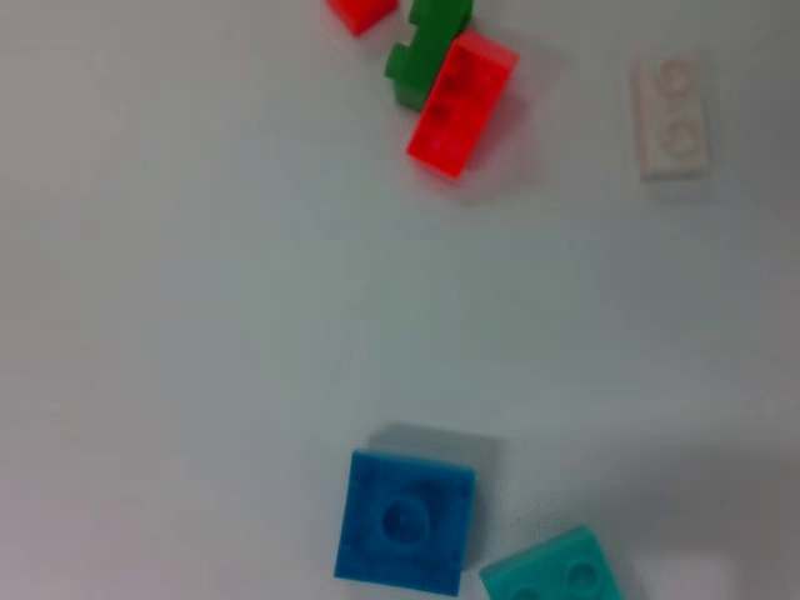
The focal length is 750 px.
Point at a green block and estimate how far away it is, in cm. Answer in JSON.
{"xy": [565, 568], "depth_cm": 19.3}
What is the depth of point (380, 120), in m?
0.210
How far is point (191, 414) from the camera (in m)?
0.204
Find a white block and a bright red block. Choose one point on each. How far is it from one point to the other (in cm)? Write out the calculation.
White block: at (668, 84), depth ≈ 20.7 cm
Bright red block: at (479, 65), depth ≈ 19.2 cm
Offset across the image ≈ 5.3 cm
Depth offset = 20.7 - 19.2 = 1.5 cm
Distance = √(offset across the image² + depth offset²) = √(5.3² + 1.5²) = 5.5 cm
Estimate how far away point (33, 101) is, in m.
0.210
